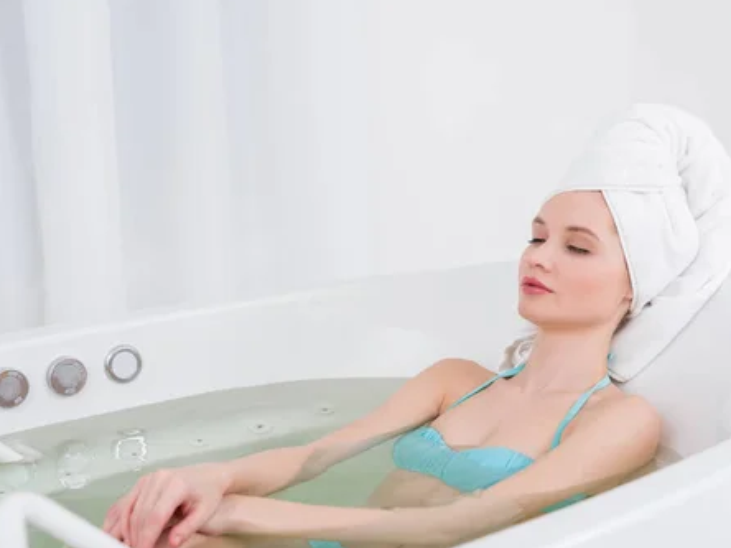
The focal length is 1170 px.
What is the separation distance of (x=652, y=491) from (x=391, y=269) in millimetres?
1705

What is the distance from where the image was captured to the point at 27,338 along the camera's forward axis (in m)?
1.70

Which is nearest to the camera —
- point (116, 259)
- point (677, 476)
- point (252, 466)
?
point (677, 476)

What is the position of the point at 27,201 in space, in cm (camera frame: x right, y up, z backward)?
(-63, 14, -220)

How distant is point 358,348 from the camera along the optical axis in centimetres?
196

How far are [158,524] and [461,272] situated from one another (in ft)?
3.28

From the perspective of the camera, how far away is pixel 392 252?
276 centimetres

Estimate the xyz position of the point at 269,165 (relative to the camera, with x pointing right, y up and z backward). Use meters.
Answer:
(-0.20, 0.23, -2.46)

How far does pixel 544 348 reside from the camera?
5.11 ft

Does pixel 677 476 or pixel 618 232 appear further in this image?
pixel 618 232

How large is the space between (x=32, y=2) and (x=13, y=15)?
101mm

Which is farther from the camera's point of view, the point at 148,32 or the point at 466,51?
the point at 466,51

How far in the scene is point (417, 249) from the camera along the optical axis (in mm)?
2814

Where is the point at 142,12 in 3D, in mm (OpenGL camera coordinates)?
(-433, 508, -2282)

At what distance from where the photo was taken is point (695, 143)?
1575mm

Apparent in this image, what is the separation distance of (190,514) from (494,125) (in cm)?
188

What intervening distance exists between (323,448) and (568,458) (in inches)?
12.9

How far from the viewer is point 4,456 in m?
1.60

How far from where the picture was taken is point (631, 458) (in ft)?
4.57

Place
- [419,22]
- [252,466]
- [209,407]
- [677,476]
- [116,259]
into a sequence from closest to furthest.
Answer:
1. [677,476]
2. [252,466]
3. [209,407]
4. [116,259]
5. [419,22]

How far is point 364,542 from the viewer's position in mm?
1222

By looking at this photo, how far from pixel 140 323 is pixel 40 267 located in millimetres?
524

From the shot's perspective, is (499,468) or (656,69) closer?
(499,468)
